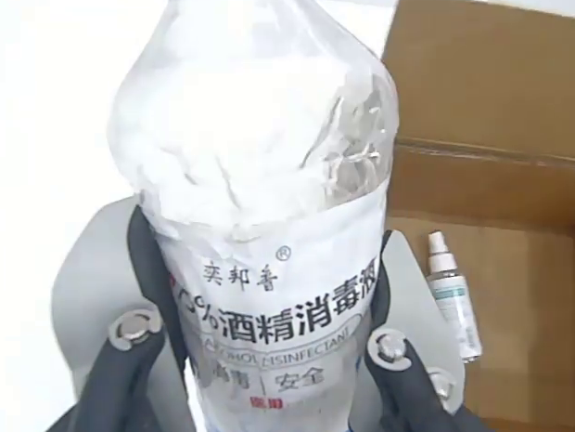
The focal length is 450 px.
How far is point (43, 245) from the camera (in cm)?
49.0
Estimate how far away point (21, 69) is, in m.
0.532
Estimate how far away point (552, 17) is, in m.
0.261
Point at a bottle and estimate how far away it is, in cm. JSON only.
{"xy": [252, 123], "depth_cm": 8.0}
